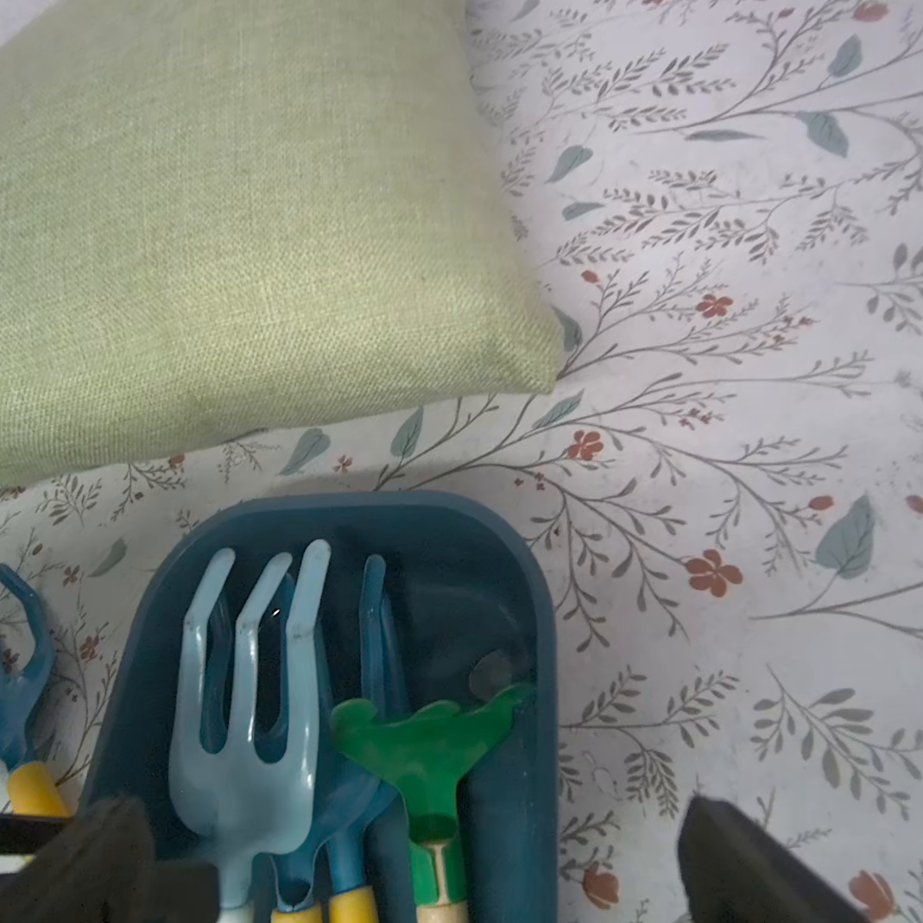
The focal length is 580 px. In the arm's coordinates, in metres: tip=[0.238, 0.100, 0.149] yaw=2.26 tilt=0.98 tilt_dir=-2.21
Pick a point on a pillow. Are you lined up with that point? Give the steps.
Pillow: pixel (175, 250)
Spot straight below the gripper: (545, 834)
Offset right in the picture: about -0.115 m
Offset up in the picture: about 0.197 m
Picture right, in the arm's axes = (cos(yaw), sin(yaw)) = (cos(2.26), sin(2.26)) = (-0.636, 0.772)
Picture up, in the arm's axes = (-sin(yaw), cos(yaw)) = (-0.772, -0.636)
Move = offset right * picture right + offset up * picture up = -0.115 * (-0.636, 0.772) + 0.197 * (-0.772, -0.636) = (-0.079, -0.214) m
Goal = tip + move = (0.238, 0.100) + (-0.079, -0.214) = (0.159, -0.114) m
Length of the move = sqrt((-0.079)^2 + (-0.214)^2) = 0.228 m
Lined up (within 0.02 m)? 0.228 >= 0.02, so no
